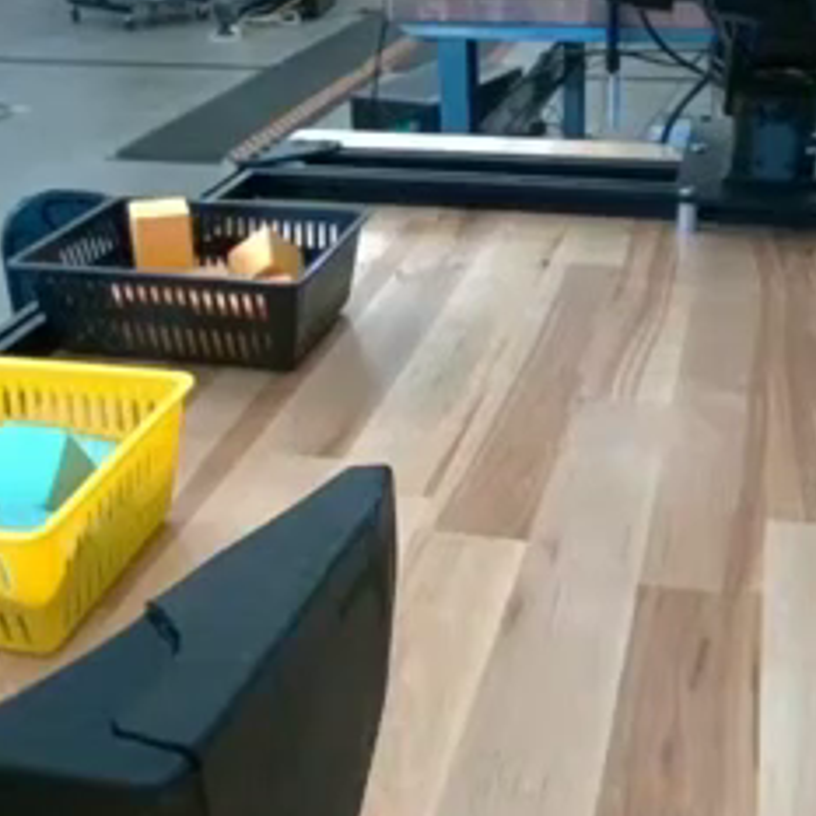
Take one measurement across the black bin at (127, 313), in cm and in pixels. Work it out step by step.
Physical span ~ 17.1 cm
Opposite edges: (8, 266), (347, 291)
Span in the image = sqrt((347 - 8)**2 + (291 - 266)**2) = 340 px
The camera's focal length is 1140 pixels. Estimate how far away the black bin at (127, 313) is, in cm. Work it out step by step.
Depth = focal length * physical span / span in the image = 1140 * 17.1 / 340 = 57.3 cm
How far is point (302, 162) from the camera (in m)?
0.837
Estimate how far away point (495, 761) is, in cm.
33.3
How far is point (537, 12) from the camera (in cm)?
169.9
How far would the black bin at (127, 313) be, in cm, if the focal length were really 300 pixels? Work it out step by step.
Depth = focal length * physical span / span in the image = 300 * 17.1 / 340 = 15.1 cm
